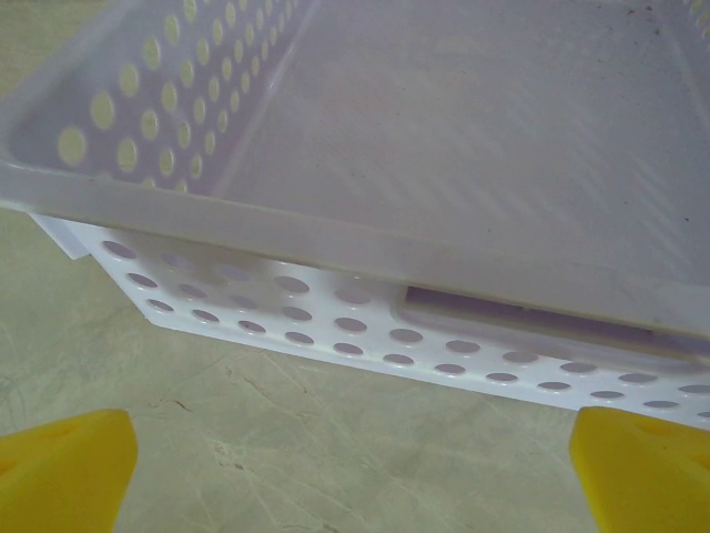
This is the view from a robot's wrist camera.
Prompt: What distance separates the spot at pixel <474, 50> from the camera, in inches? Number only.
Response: 10.4

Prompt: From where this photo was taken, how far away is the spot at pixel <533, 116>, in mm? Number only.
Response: 229

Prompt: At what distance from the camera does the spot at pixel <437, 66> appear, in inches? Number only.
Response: 9.9

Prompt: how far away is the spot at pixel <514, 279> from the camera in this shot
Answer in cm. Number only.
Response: 7.5

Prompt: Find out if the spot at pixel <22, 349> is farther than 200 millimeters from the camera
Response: no

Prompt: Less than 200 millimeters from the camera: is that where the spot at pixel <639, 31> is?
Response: no

